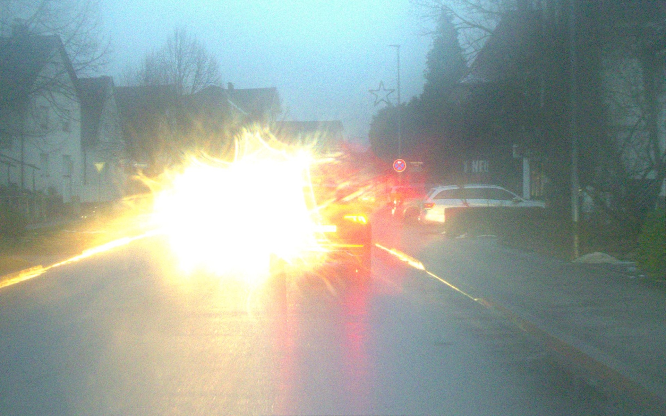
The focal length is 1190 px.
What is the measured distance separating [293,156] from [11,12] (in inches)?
491

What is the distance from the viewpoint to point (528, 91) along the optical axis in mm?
24696

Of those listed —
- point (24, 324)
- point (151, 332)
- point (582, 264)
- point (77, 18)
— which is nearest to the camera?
point (151, 332)

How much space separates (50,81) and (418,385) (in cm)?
2445

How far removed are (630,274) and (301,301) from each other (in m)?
5.40

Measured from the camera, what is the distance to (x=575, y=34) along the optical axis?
23356 mm

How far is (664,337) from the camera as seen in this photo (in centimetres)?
1109

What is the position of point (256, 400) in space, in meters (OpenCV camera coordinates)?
(-0.54, 1.43, 8.68)

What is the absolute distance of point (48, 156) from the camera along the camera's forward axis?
6918cm

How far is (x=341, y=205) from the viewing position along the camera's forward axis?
791 inches

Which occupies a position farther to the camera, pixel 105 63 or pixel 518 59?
pixel 105 63

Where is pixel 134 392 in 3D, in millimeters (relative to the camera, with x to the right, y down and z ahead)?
(-1493, 1427, 9028)

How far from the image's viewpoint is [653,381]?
29.1 feet

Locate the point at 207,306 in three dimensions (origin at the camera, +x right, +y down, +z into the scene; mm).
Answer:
(-1608, 1340, 15576)

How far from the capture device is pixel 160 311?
593 inches

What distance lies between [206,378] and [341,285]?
34.0 ft

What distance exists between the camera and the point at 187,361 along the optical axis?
1057 cm

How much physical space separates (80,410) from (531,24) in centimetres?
1865

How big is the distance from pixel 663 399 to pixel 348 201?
12220mm

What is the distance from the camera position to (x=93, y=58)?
3197 cm

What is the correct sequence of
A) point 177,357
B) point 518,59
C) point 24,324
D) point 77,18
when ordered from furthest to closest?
point 77,18, point 518,59, point 24,324, point 177,357

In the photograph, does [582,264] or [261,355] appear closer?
[261,355]

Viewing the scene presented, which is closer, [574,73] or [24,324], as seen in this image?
[24,324]
